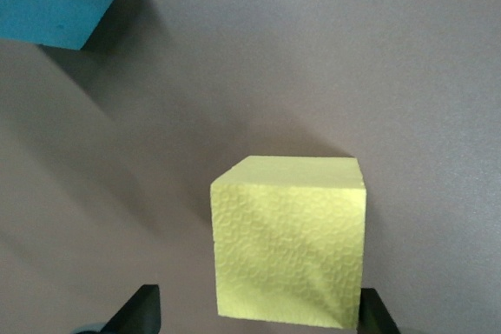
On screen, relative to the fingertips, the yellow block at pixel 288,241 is higher.
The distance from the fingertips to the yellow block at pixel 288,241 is 2.2 inches.
